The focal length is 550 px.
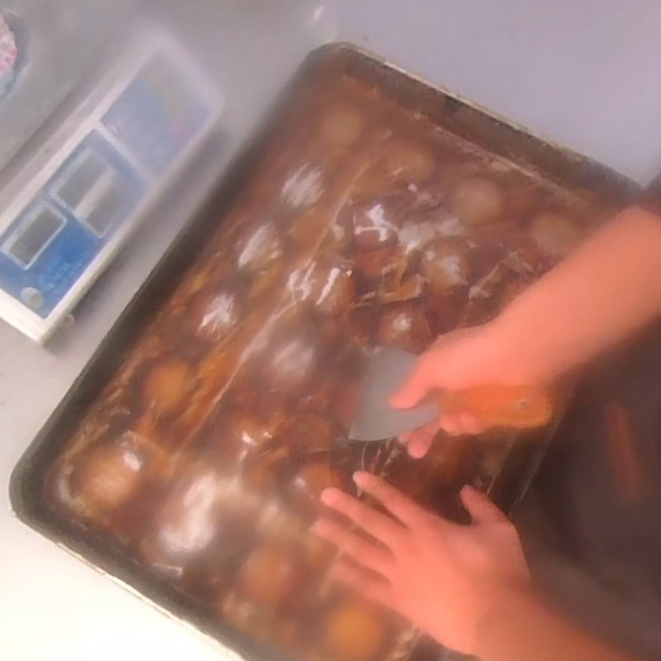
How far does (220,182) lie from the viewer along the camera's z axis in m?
0.632

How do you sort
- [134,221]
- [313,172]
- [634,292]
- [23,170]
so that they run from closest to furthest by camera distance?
[634,292] < [23,170] < [134,221] < [313,172]

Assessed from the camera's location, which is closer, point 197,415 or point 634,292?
point 634,292

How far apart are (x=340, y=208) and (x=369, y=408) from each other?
0.767 ft

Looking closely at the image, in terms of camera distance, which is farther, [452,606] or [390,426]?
[390,426]

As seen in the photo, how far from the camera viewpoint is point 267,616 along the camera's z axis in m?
0.493

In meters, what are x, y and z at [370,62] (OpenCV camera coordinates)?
(0.043, -0.305, 0.669)

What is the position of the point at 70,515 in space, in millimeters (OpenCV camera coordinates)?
(-247, 175, 493)

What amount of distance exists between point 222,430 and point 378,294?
0.222 metres

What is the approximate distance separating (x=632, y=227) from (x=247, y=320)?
34.8 cm

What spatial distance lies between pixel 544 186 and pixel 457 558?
430mm

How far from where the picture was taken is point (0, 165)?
0.493 metres

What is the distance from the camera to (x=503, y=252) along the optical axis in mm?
636

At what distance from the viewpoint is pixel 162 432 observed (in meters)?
0.529

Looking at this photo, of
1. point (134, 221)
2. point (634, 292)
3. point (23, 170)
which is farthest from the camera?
point (134, 221)

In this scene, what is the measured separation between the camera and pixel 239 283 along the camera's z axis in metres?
0.595

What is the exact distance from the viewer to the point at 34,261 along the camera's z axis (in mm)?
520

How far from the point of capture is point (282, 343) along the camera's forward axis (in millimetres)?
581

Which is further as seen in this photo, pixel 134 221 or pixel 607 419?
pixel 134 221

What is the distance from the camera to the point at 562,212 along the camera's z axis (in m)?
0.657

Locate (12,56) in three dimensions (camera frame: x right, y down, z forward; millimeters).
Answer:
(-314, -270, 544)

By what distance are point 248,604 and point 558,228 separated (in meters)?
0.515

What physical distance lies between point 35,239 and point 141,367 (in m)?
0.158
